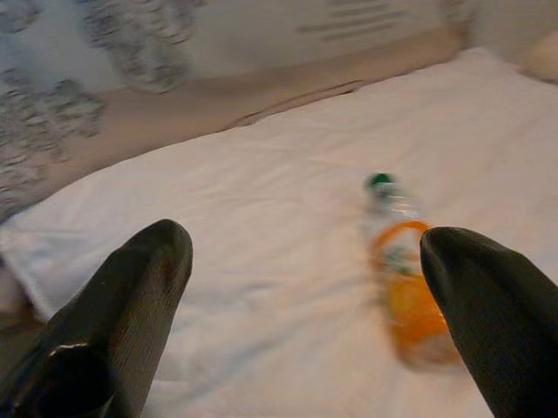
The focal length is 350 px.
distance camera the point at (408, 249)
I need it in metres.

0.308 metres

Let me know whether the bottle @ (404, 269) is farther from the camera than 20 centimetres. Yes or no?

Yes

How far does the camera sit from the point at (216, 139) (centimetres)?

56.0 centimetres

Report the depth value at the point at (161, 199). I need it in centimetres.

42.7 centimetres

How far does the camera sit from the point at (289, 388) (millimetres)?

254 millimetres

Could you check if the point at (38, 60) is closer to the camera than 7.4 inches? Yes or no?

No

